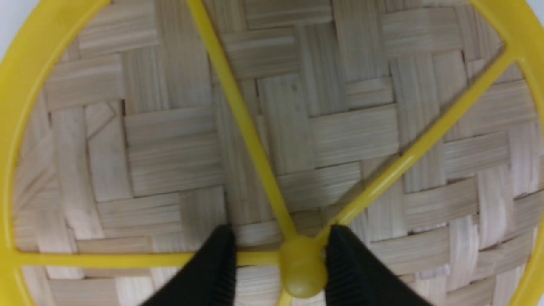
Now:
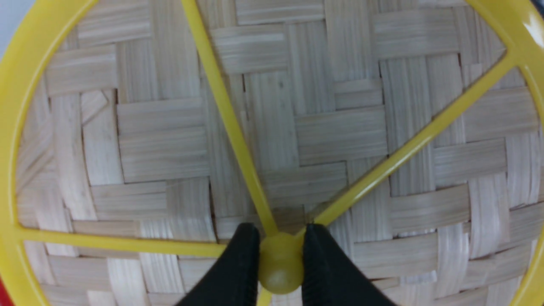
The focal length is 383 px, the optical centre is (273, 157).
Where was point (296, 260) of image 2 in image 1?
moved
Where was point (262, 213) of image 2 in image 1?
moved
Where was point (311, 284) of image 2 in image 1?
on the gripper
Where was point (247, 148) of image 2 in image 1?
moved
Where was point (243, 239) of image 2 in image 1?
on the gripper
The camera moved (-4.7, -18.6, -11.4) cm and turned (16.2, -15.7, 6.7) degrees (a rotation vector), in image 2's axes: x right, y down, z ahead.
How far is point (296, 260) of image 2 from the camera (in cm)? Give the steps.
Match in image 1: it moved, so can't triangulate
Depth by eye ≈ 11.5 cm
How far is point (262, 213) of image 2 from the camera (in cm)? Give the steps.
Match in image 1: it moved, so can't triangulate
Depth by eye ≈ 12.3 cm
